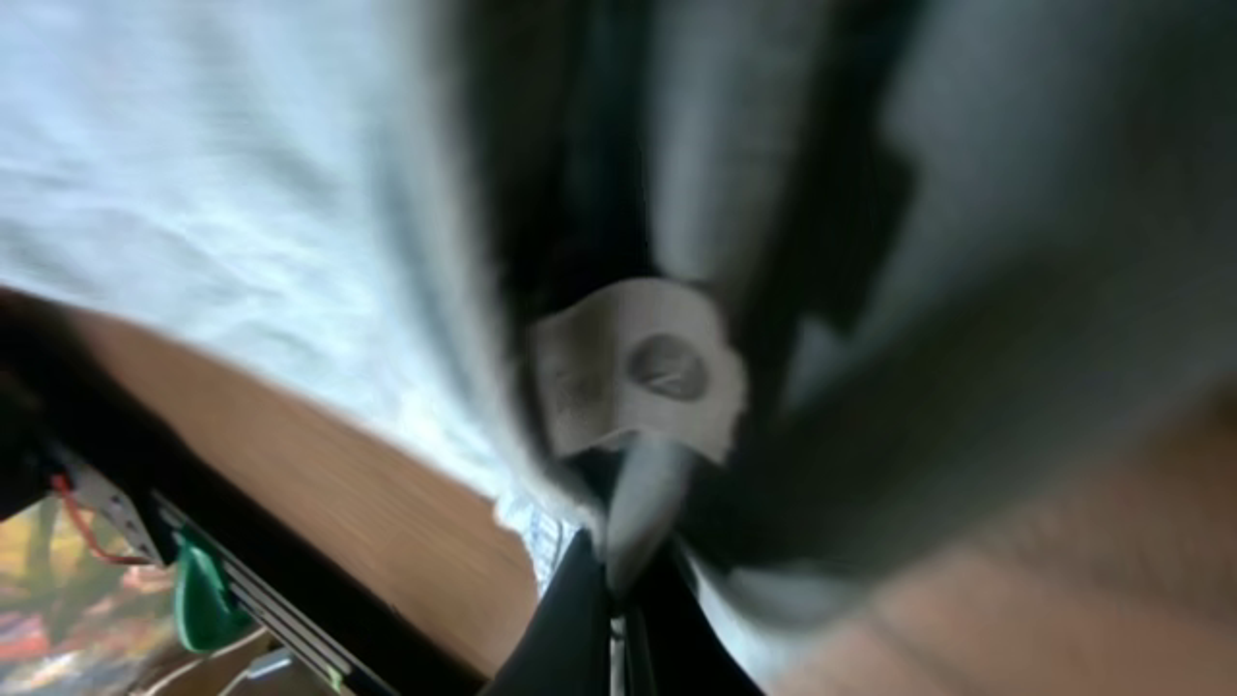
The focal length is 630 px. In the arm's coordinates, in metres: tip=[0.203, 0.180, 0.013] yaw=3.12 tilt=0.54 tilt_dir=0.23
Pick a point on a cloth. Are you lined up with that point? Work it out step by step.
Cloth: at (955, 115)
Where the gripper would land: (689, 465)
Error right in the image ≈ 0.029 m
Error up in the image ≈ 0.066 m
Image right, in the arm's axes = (cos(yaw), sin(yaw)) = (cos(3.12), sin(3.12)) = (-1.000, 0.022)
Image up, in the arm's axes = (-sin(yaw), cos(yaw)) = (-0.022, -1.000)
Move = error right × image right + error up × image up = 0.029 × (-1.000, 0.022) + 0.066 × (-0.022, -1.000) = (-0.030, -0.065) m
New position = tip + move = (0.203, 0.180) + (-0.030, -0.065) = (0.173, 0.115) m
Length of the move = √((-0.030)² + (-0.065)²) = 0.072 m
Lined up (within 0.02 m)? 0.072 ≥ 0.02, so no
